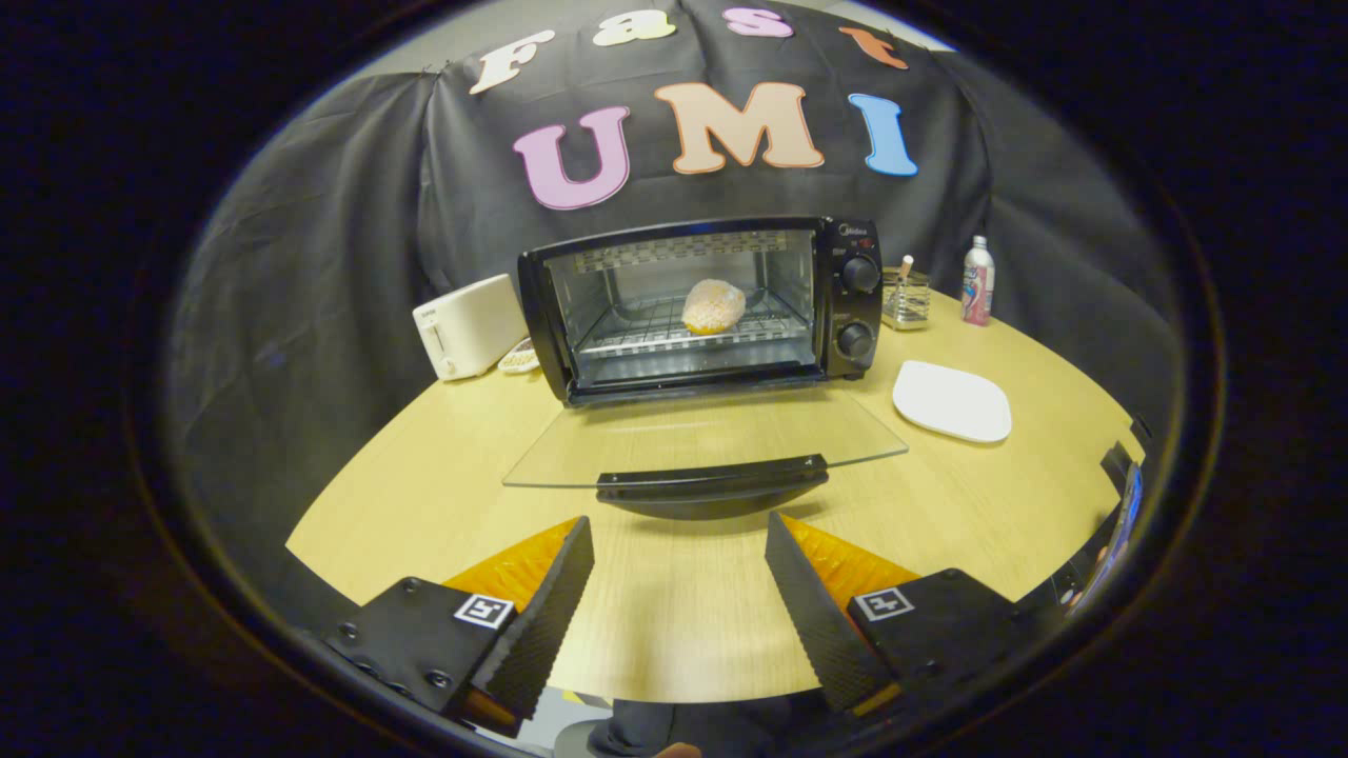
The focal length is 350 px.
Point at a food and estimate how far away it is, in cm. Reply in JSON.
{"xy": [714, 305], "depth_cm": 31.6}
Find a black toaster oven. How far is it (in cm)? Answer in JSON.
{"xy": [843, 305], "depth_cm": 29.1}
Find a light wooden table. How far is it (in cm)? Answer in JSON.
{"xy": [674, 620], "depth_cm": 15.5}
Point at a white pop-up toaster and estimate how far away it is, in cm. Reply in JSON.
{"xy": [467, 324], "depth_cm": 47.9}
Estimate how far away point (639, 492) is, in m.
0.189
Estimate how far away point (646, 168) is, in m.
0.613
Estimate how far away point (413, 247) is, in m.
0.646
